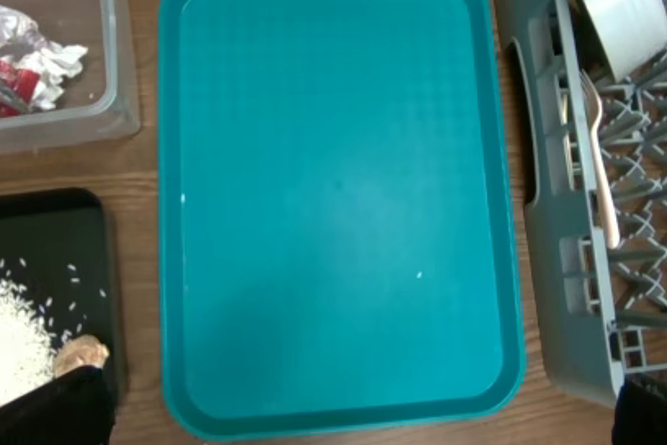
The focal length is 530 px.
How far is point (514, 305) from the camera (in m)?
0.463
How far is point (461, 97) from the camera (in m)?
0.498
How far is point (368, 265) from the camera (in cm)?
46.7
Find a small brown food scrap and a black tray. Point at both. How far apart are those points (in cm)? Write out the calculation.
Small brown food scrap: at (85, 352), depth ~ 41.8 cm
Black tray: at (44, 228), depth ~ 44.5 cm
Difference in the image plane ~ 10.9 cm
Depth difference = 44.5 - 41.8 = 2.7 cm
Distance = sqrt(difference in the image plane**2 + depth difference**2) = sqrt(10.9**2 + 2.7**2) = 11.2 cm
